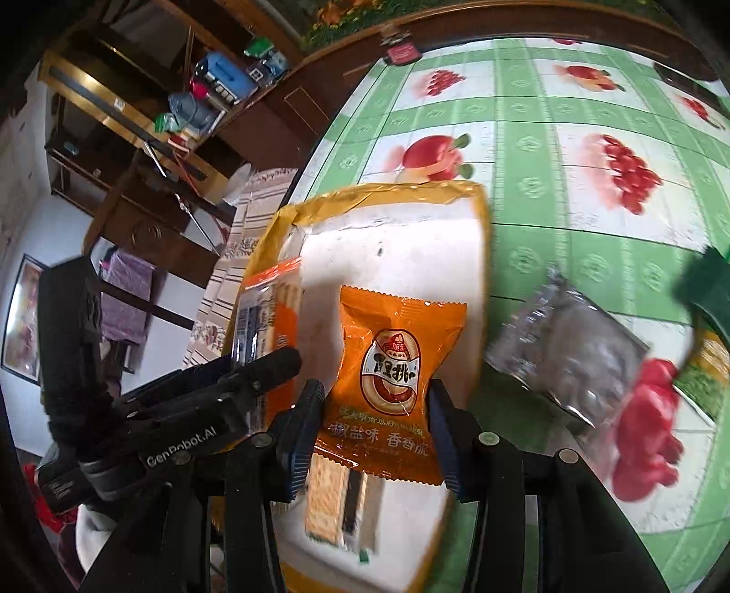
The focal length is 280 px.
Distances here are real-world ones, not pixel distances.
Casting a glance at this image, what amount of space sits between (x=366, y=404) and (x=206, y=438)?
0.229 feet

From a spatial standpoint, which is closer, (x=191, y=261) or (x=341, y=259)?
(x=341, y=259)

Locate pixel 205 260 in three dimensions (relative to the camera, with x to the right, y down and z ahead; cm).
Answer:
(-52.4, -17.0, 76.3)

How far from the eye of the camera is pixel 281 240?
0.812 feet

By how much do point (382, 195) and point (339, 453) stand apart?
6.94 inches

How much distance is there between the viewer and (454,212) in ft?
0.61

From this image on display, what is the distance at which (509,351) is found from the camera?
0.13 metres

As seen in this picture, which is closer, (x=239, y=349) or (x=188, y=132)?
(x=239, y=349)

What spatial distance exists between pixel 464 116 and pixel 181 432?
1.136 feet

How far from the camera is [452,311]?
128 millimetres

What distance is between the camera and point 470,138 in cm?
22.1

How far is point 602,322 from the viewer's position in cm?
11.0

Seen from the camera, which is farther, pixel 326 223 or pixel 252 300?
pixel 326 223

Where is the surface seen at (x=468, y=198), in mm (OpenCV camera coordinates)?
(63, -77, 166)

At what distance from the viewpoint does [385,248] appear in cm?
22.0

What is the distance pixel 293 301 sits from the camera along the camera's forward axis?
0.564 ft

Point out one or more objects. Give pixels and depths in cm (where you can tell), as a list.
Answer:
- green packet (705,292)
- silver foil packet (570,361): 11.4 cm
- cracker pack (263,310): 16.6 cm
- green fruit-print tablecloth (525,151): 18.9 cm
- orange snack packet (393,379): 12.0 cm

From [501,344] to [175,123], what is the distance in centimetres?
188.6
